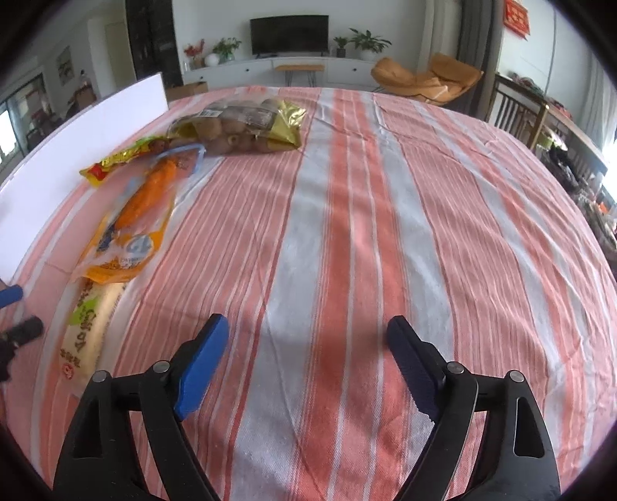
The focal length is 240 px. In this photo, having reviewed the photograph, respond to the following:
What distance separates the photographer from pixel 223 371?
107 mm

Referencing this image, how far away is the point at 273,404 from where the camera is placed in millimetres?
98

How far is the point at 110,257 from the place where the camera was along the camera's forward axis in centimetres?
13.7

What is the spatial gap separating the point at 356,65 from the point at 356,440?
9.252 ft

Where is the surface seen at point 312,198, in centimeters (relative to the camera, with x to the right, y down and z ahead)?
(0.5, -4.6, 18.6)

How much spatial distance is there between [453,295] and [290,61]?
9.250ft

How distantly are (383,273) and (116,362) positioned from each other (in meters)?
0.180

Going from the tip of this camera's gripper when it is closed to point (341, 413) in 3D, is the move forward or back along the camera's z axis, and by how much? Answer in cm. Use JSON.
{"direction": "back", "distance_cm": 3.4}

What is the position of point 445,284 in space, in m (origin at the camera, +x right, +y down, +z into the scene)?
(0.092, 0.018, 0.137)

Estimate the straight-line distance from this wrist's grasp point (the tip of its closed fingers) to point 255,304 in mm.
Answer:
31

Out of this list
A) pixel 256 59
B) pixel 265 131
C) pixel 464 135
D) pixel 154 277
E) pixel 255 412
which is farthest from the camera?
pixel 256 59

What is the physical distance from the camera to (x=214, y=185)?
0.200m

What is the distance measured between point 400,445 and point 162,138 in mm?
360

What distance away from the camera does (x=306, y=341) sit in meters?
0.118

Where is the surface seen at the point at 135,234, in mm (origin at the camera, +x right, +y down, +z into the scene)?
(-140, -19, 159)

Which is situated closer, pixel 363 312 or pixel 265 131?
pixel 363 312

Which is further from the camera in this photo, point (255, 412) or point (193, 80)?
point (193, 80)

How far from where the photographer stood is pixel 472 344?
11.1 cm

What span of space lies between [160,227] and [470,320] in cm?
23.6

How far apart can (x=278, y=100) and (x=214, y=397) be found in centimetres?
27.7

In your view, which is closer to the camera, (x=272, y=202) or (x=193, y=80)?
(x=272, y=202)

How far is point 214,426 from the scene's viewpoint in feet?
0.292

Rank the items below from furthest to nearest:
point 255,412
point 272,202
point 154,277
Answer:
point 272,202
point 154,277
point 255,412

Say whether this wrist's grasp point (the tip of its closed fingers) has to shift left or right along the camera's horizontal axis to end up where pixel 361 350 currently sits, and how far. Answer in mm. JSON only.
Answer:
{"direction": "right", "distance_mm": 28}

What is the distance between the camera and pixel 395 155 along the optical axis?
23.5cm

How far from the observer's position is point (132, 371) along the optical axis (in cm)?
10.1

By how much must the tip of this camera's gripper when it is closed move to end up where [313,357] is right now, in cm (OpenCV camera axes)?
(0.3, 1.4, -1.7)
